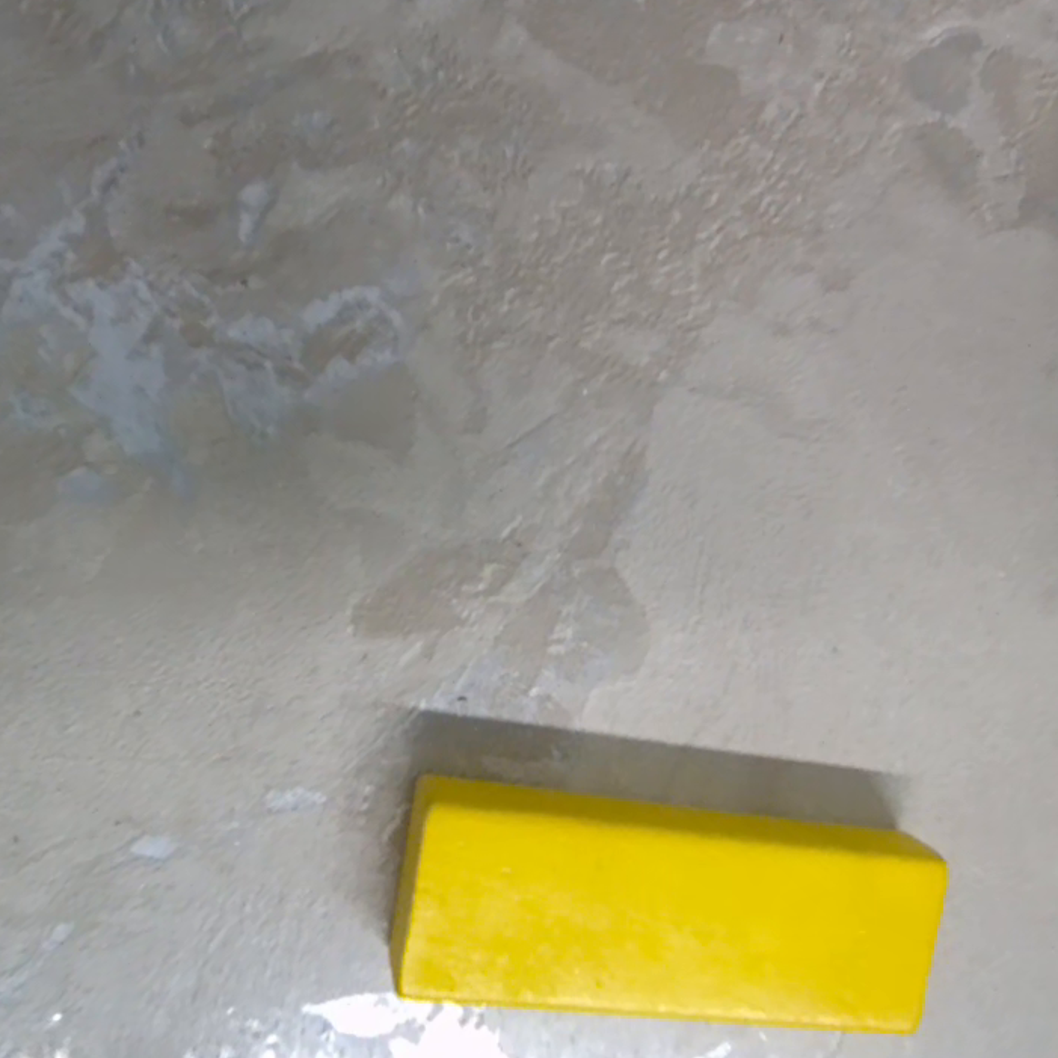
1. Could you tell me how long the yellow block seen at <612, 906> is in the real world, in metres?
I'd put the yellow block seen at <612, 906> at 0.090 metres.
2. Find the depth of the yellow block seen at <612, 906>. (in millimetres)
Depth: 162 millimetres.
